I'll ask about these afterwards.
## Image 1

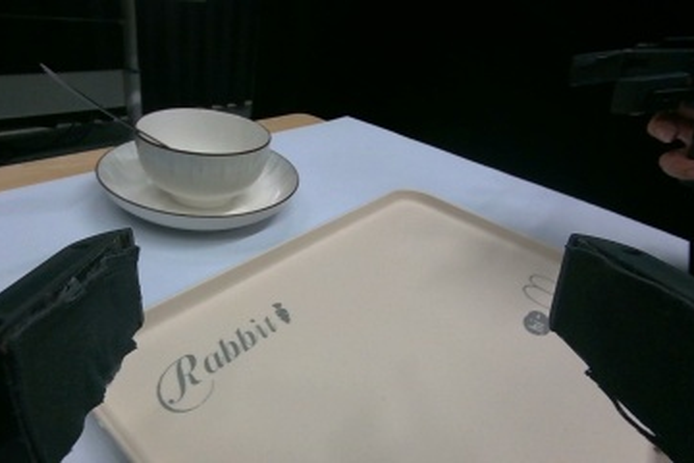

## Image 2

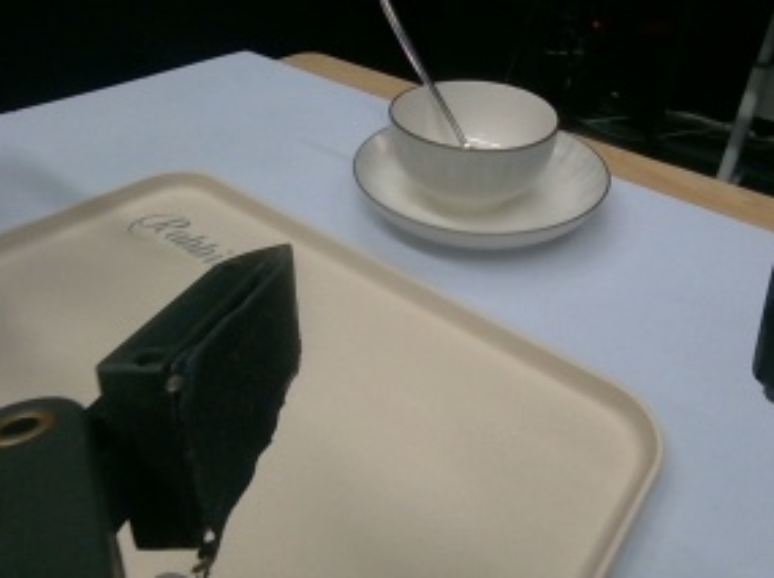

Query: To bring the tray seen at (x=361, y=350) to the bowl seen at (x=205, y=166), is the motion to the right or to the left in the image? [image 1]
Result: left
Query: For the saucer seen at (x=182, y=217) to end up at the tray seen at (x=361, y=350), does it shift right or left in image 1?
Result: right
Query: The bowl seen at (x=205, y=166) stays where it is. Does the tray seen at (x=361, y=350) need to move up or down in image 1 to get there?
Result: up
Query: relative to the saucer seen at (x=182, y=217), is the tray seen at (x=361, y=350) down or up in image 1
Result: down
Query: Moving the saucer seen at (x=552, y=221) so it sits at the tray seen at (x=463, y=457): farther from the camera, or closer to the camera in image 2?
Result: closer
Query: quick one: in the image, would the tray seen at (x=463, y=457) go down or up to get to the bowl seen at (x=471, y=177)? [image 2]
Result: up
